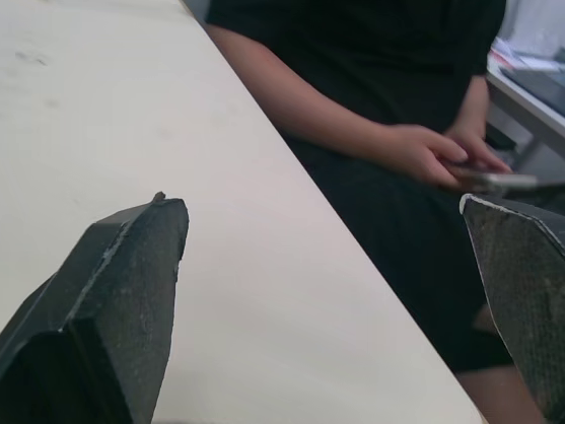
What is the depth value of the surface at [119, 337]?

The depth is 0.061 m.

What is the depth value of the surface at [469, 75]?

The depth is 0.725 m.

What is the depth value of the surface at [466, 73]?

The depth is 0.718 m.

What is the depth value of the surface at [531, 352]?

The depth is 0.071 m.

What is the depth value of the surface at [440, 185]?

The depth is 0.512 m.

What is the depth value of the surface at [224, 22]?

The depth is 0.532 m.

